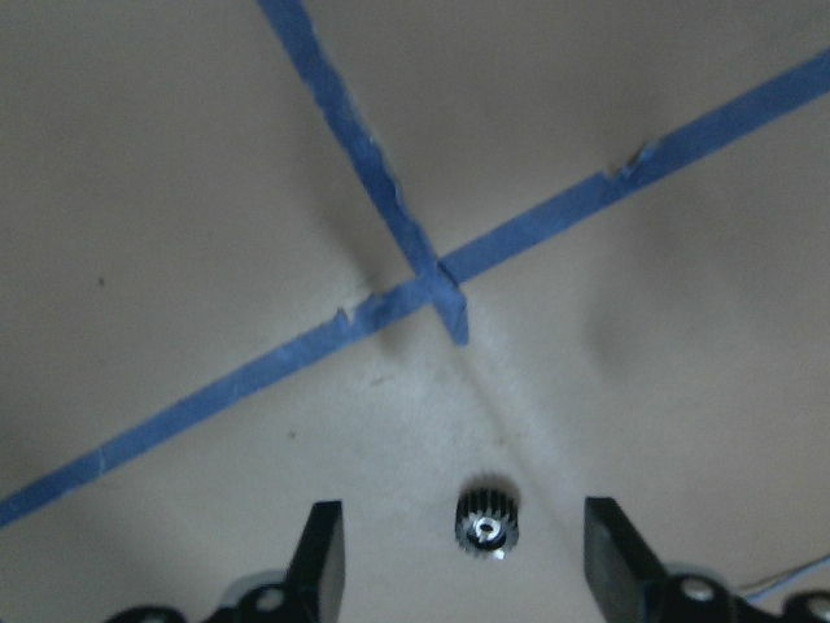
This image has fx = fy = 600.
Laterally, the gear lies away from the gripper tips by 1.0 centimetres to the right.
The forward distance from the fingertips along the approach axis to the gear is 4.0 centimetres.
